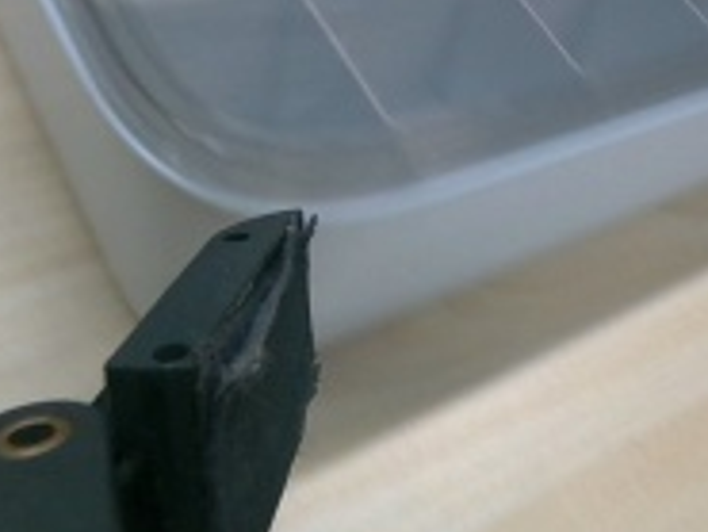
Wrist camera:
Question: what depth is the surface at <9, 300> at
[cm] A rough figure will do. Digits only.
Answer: 21

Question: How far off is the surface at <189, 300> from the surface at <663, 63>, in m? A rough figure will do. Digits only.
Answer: 0.16

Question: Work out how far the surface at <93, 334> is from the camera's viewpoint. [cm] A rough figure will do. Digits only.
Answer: 21

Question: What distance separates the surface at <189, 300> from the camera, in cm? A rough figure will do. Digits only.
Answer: 8

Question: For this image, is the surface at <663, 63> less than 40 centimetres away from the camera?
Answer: Yes

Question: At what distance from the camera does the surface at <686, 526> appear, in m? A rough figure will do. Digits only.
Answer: 0.23

